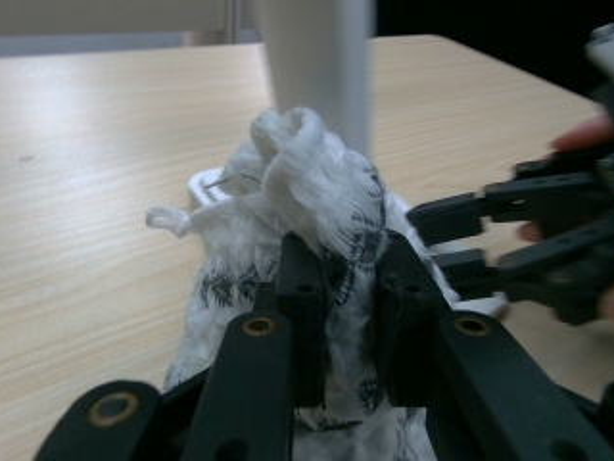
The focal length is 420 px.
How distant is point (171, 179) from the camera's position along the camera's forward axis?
288mm

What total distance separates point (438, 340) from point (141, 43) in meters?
2.574

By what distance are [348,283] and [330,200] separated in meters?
0.018

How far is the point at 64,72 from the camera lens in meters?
0.402

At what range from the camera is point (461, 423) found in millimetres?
64

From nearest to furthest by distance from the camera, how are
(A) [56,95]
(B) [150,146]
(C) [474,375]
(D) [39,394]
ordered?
(C) [474,375]
(D) [39,394]
(B) [150,146]
(A) [56,95]

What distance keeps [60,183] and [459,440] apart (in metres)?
0.282

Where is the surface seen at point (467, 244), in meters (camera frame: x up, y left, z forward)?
(-0.009, -0.105, 0.271)

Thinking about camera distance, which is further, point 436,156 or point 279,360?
point 436,156

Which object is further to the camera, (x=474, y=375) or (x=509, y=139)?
(x=509, y=139)

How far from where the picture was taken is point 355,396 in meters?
0.088

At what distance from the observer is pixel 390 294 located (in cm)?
8.0

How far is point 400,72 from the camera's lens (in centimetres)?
52.7

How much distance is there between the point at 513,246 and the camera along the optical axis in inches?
10.93

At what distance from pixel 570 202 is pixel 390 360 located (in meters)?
0.161

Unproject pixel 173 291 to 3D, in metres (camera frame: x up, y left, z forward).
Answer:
(-0.031, 0.068, 0.214)

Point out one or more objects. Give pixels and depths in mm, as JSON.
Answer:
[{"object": "white cloth", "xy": [306, 206], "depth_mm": 91}]

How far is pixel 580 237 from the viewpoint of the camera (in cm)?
16.5
